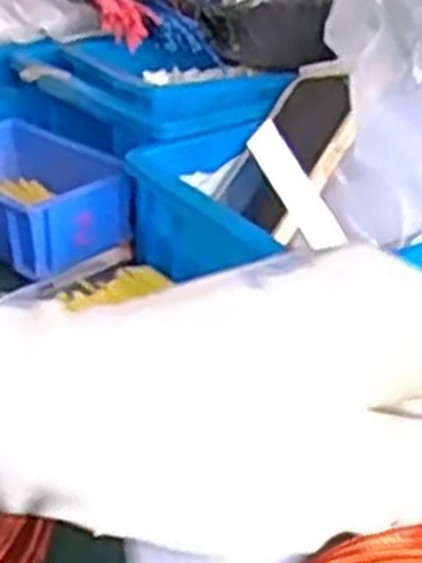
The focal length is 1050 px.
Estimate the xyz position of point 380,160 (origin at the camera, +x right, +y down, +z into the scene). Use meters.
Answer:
(0.098, -0.070, 0.607)

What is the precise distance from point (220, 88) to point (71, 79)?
0.386ft

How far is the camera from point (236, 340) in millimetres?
233

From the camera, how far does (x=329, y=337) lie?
234 mm

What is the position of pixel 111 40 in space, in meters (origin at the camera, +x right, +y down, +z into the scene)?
(-0.079, -0.190, 0.832)

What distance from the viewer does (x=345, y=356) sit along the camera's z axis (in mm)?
235

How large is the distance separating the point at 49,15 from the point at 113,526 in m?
0.678

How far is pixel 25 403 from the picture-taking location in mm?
227

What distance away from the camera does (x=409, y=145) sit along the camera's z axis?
594mm

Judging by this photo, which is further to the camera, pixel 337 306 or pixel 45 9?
pixel 45 9

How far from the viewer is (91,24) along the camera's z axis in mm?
856

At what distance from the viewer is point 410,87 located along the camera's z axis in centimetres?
58.8

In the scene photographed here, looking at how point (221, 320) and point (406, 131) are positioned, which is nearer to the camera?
point (221, 320)

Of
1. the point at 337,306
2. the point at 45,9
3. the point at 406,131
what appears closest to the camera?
the point at 337,306

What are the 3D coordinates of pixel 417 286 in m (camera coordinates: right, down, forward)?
(0.046, 0.001, 0.235)

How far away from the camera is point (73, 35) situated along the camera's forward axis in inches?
33.49

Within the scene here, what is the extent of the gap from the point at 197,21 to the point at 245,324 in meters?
0.629

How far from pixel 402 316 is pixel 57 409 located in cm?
7.9

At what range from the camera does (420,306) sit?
23.5 centimetres

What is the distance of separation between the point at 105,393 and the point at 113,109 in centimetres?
53.0

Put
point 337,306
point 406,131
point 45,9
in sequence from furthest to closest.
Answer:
point 45,9 > point 406,131 > point 337,306

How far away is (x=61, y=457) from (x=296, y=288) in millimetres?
63

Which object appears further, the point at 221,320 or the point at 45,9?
the point at 45,9
